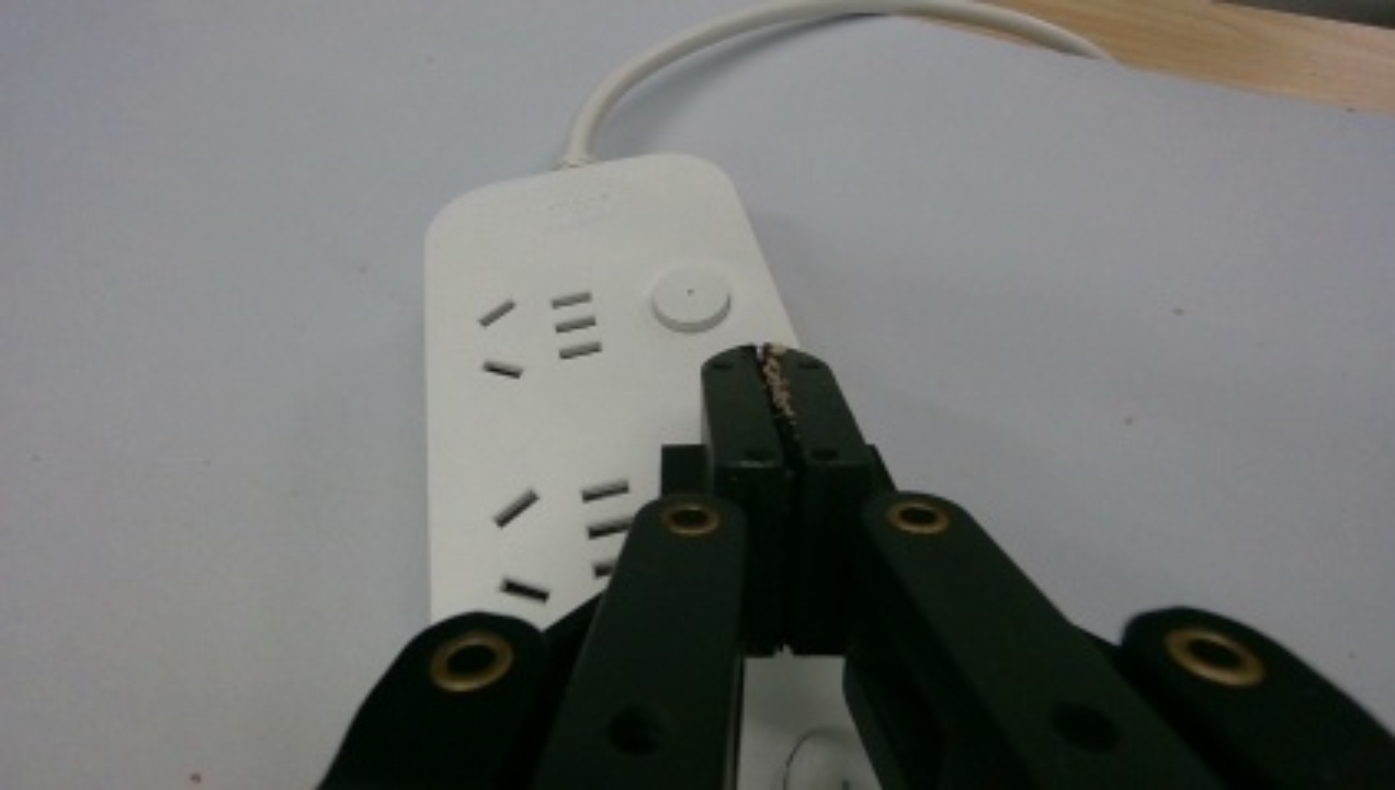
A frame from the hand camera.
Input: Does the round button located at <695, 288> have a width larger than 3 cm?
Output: No.
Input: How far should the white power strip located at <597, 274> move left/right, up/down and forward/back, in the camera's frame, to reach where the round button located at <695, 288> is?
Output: Right by 2.0 cm / down by 0.3 cm / back by 0.5 cm.
